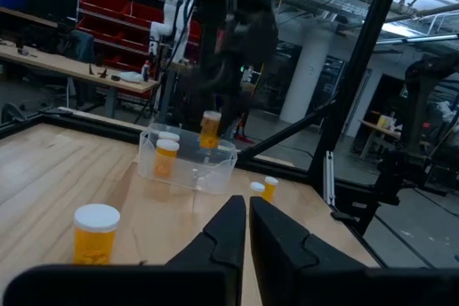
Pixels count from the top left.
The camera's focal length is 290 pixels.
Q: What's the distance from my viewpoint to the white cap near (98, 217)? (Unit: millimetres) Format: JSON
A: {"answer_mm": 293}
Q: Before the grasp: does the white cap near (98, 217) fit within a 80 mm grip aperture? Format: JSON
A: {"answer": true}
